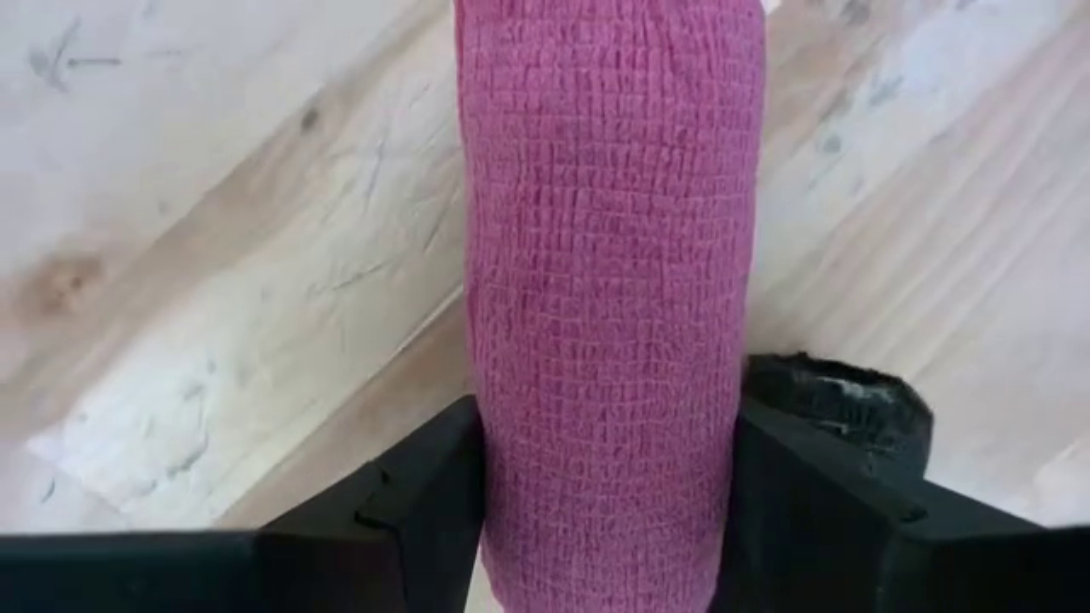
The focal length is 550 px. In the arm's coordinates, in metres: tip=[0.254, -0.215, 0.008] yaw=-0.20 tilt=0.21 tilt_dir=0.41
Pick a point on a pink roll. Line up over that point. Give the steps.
Pink roll: at (613, 292)
Going straight down, the gripper lands at: (600, 408)
Error right in the picture ≈ -0.006 m (measured parallel to the ground, though from here the point appears right of the landing spot)
Error up in the picture ≈ 0.028 m
Picture right, in the arm's axes = (cos(yaw), sin(yaw)) = (cos(-0.20), sin(-0.20)) = (0.980, -0.199)
Picture up, in the arm's axes = (-sin(yaw), cos(yaw)) = (0.199, 0.980)
Move = error right × picture right + error up × picture up = -0.006 × (0.980, -0.199) + 0.028 × (0.199, 0.980) = (0.000, 0.029) m
Target = tip + move = (0.254, -0.215) + (0.000, 0.029) = (0.254, -0.186) m
Length of the move = √(0.000² + 0.029²) = 0.029 m
Already lined up (within 0.02 m)? 0.029 ≥ 0.02, so no
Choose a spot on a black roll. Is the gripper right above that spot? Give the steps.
Black roll: at (847, 404)
Going straight down, the gripper lands at: (600, 408)
Error right in the picture ≈ 0.045 m
Error up in the picture ≈ 0.002 m
Picture right, in the arm's axes = (cos(yaw), sin(yaw)) = (cos(-0.20), sin(-0.20)) = (0.980, -0.199)
Picture up, in the arm's axes = (-sin(yaw), cos(yaw)) = (0.199, 0.980)
Move = error right × picture right + error up × picture up = 0.045 × (0.980, -0.199) + 0.002 × (0.199, 0.980) = (0.044, -0.007) m
Target = tip + move = (0.254, -0.215) + (0.044, -0.007) = (0.298, -0.222) m
Length of the move = √(0.044² + (-0.007)²) = 0.045 m
Lined up (within 0.02 m)? 0.045 ≥ 0.02, so no
